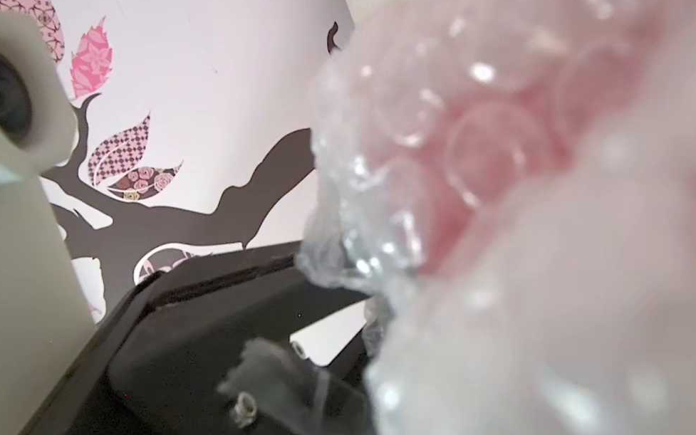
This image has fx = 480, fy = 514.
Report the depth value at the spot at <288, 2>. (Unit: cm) 55.8
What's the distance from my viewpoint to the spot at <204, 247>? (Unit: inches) 23.9
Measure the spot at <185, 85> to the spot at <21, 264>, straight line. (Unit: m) 0.472
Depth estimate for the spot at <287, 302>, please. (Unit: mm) 113
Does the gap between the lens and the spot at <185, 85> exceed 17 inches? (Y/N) Y
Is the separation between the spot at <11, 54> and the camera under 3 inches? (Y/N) N
